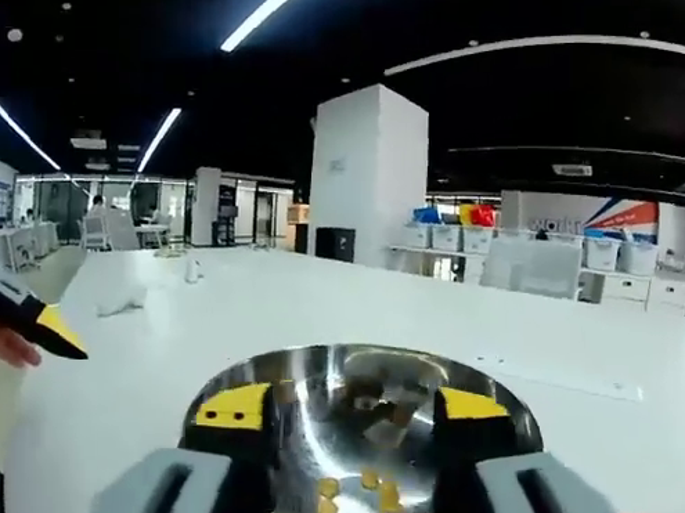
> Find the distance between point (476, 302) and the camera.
The depth is 737 mm.
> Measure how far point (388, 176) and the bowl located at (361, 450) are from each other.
My estimate is 3018 mm.
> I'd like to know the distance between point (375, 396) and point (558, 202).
roughly 8528 mm
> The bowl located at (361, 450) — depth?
Its depth is about 173 mm.
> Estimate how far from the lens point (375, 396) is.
About 196 mm.
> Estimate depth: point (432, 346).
Depth: 450 mm.
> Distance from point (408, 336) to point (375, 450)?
About 339 mm apart.
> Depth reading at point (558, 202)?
Its depth is about 6243 mm.
